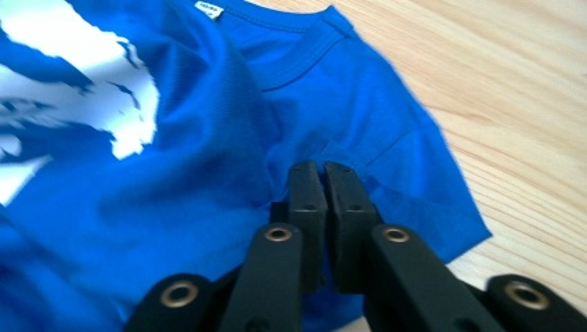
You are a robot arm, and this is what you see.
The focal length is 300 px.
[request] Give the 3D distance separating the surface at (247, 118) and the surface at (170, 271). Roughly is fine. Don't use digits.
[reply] Six centimetres
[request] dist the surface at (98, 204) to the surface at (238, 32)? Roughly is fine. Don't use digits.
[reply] Ten centimetres
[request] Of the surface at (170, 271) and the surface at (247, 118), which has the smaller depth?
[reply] The surface at (170, 271)
